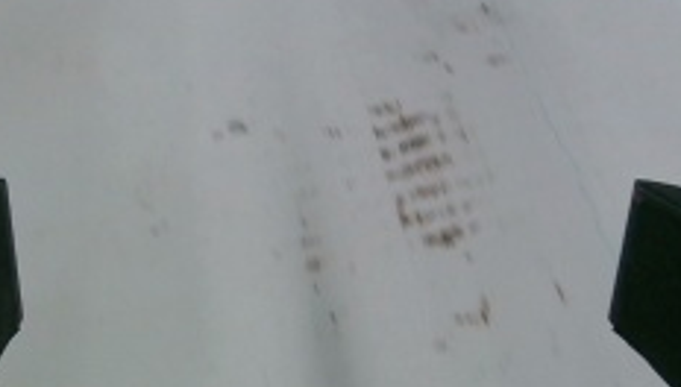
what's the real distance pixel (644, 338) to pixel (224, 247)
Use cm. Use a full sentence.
Going straight from pixel (644, 338) to pixel (224, 247) covers 18.9 centimeters.

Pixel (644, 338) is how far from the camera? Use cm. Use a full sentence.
Looking through the camera, pixel (644, 338) is about 9.7 centimeters away.

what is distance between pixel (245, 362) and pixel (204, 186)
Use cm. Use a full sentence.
In the real scene, pixel (245, 362) and pixel (204, 186) are separated by 7.8 centimeters, point to point.

